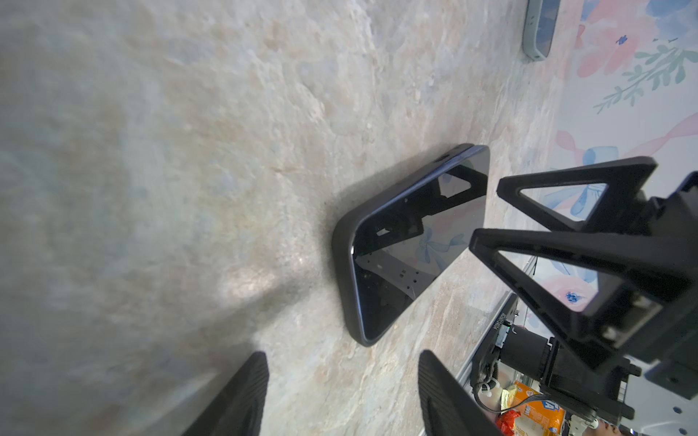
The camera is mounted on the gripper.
- Can you measure the spot at pixel (630, 102) to the matte black phone case located at (342, 260)?
(A) 0.657 m
(B) 4.427 m
(C) 2.344 m
(D) 1.241 m
- (A)
- I'd like the distance from the camera to the matte black phone case located at (342, 260).
(A) 0.032 m
(B) 0.059 m
(C) 0.017 m
(D) 0.109 m
- (D)
- Work out which of the spot at pixel (157, 366) and the spot at pixel (630, 102) is closer to the camera.
(A) the spot at pixel (157, 366)
(B) the spot at pixel (630, 102)
- (A)
- Given 0.97 m, is the spot at pixel (578, 41) nearer the camera than that?
(A) Yes
(B) No
- (A)
- I'd like to know which is nearer the camera: the spot at pixel (621, 110) or the spot at pixel (627, 199).
(A) the spot at pixel (627, 199)
(B) the spot at pixel (621, 110)
- (A)
- Estimate the real-world distance between the spot at pixel (621, 110) and the spot at pixel (578, 41).
(A) 0.086 m
(B) 0.249 m
(C) 0.146 m
(D) 0.425 m
- (C)
